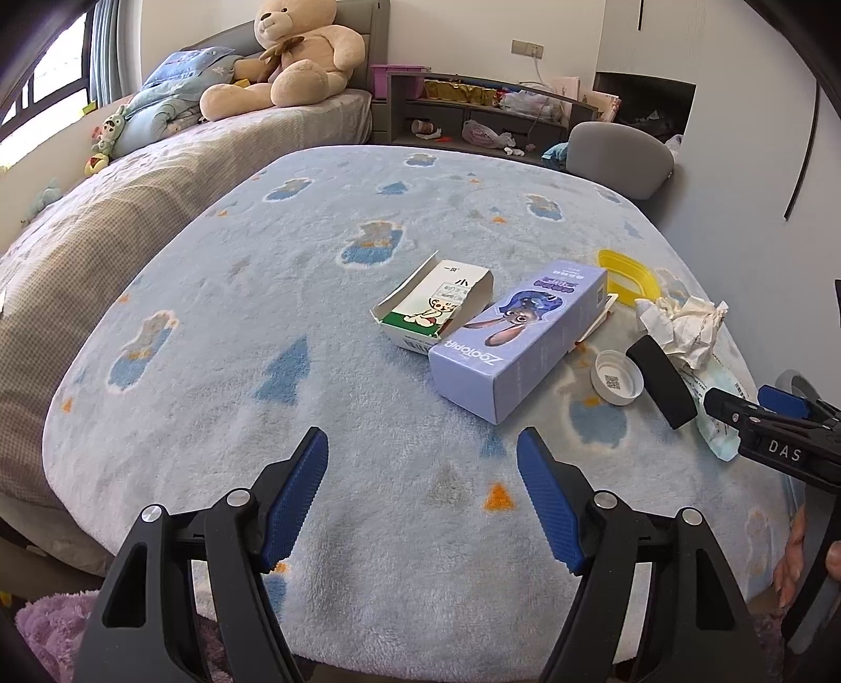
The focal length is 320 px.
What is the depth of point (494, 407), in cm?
14.8
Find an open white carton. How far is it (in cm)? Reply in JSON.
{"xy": [437, 305], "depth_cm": 18.7}
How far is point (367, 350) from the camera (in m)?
0.201
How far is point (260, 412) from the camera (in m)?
0.166
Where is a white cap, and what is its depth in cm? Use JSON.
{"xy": [616, 377], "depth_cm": 19.8}
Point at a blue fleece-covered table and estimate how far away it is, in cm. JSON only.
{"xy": [316, 273], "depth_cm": 24.9}
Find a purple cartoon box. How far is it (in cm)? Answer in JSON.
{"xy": [518, 342], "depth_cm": 15.5}
